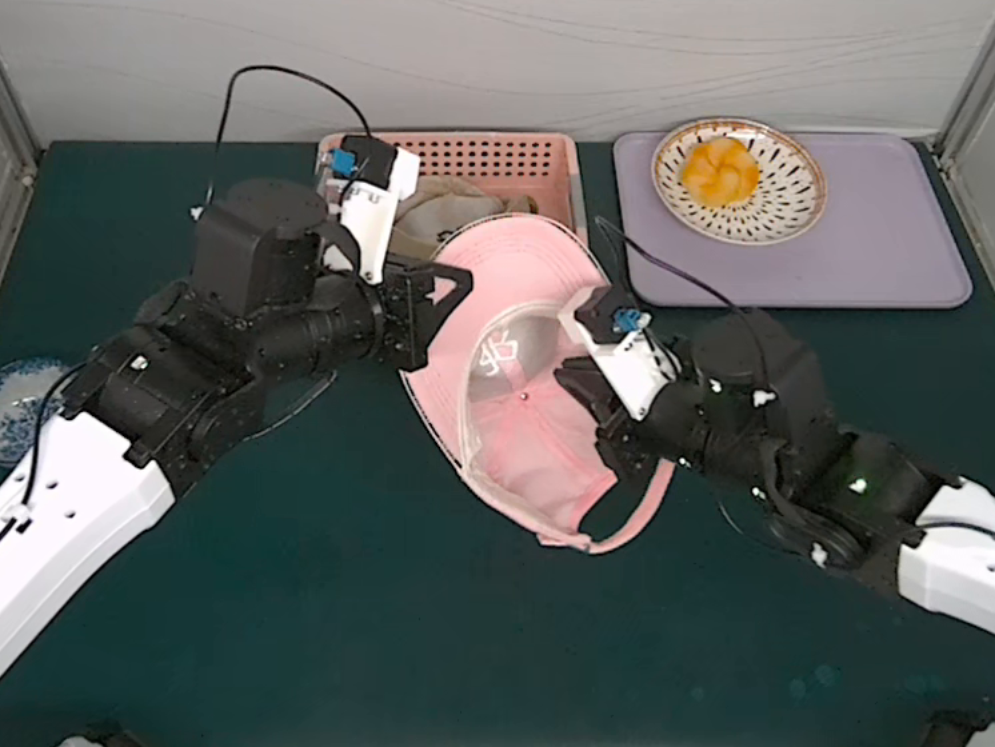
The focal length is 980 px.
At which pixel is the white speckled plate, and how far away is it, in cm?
(787, 203), 116.4 cm
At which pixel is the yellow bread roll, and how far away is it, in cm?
(720, 171), 116.6 cm
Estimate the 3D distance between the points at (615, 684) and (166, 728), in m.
0.379
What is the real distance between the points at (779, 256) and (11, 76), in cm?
92.5
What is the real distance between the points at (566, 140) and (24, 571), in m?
0.810
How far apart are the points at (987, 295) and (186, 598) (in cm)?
91.1
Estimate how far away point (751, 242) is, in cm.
112.3
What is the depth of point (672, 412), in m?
0.662
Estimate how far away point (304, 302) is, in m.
0.557
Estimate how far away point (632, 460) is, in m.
0.690
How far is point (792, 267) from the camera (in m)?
1.104
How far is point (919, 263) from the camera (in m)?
1.125
